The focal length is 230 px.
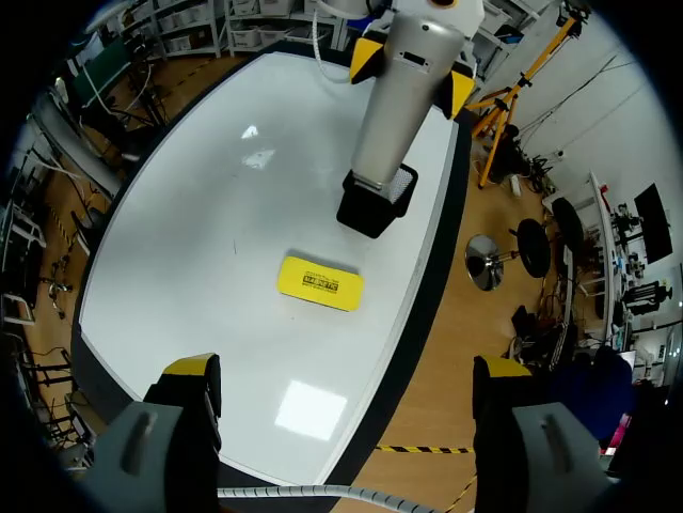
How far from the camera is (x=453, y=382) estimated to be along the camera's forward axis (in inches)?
43.47

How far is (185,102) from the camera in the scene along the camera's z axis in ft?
1.123

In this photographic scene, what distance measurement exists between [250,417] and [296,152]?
43.4 centimetres

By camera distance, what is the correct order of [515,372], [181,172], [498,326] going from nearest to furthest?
[515,372], [181,172], [498,326]

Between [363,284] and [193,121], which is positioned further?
[193,121]

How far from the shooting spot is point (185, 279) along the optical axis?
27.6 centimetres

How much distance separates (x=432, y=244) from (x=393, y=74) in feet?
0.954

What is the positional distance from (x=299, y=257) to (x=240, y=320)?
124 millimetres

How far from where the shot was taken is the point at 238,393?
10.10 inches

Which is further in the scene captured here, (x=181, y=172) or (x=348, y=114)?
(x=348, y=114)

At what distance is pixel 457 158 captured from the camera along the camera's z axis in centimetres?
42.0

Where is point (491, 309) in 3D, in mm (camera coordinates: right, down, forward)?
(960, 317, 1251)

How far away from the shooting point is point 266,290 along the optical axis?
0.298 meters

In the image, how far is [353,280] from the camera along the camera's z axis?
29.4 cm

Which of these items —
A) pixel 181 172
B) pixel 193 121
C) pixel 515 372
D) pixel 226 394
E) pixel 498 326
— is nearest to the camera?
pixel 515 372

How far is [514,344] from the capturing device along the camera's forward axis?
1.204 m

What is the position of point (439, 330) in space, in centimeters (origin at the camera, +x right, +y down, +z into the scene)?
(52.2, 39.1, 115.8)

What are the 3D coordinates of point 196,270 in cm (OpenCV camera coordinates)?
(-22.4, 1.4, 28.3)

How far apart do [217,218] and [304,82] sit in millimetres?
380

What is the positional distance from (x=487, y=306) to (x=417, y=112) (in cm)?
146.6

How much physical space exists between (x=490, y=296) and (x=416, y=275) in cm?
127.2

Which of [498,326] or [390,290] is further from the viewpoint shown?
[498,326]

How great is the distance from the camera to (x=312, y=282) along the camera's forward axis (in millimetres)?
283
